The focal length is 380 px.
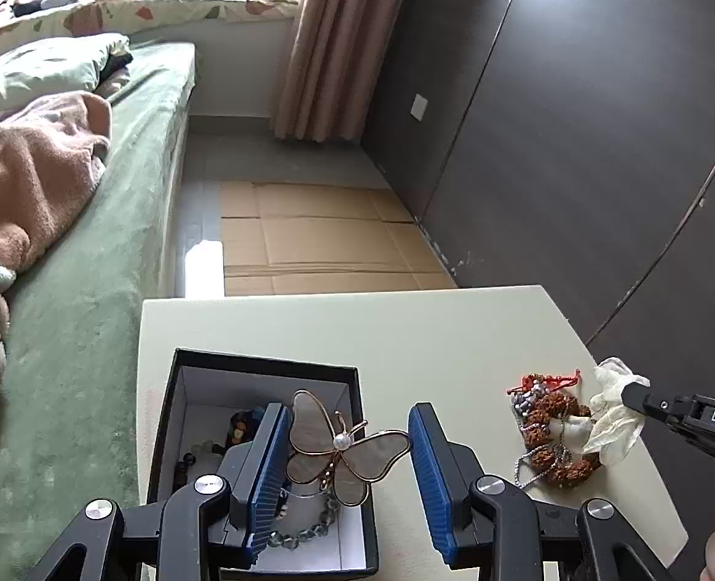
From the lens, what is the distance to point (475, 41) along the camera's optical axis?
96.1 cm

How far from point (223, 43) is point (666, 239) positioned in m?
1.61

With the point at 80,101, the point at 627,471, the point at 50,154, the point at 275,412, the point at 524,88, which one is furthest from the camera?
the point at 524,88

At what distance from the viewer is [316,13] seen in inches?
45.50

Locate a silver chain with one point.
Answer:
(529, 472)

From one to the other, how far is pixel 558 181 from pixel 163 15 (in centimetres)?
150.7

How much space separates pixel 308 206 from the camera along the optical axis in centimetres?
126.3

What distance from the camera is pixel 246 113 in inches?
59.91

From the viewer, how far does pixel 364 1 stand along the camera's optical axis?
117.2cm

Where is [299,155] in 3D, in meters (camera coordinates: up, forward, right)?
(0.577, 1.535, -0.243)

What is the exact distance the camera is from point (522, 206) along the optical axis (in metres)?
0.88

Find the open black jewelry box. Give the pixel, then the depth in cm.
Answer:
(246, 374), 20.1 cm

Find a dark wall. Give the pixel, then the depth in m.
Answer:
(591, 103), 0.646 m

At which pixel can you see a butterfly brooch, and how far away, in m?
(339,450), 0.115 m

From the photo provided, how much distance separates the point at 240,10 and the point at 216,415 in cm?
158.0

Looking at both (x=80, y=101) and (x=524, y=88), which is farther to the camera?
(x=524, y=88)

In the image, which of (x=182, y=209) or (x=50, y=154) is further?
(x=182, y=209)

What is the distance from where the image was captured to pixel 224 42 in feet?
4.05

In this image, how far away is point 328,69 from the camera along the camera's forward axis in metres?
1.34

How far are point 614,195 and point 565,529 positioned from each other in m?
0.79

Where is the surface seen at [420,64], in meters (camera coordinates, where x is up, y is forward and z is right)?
(0.869, 1.252, 0.243)
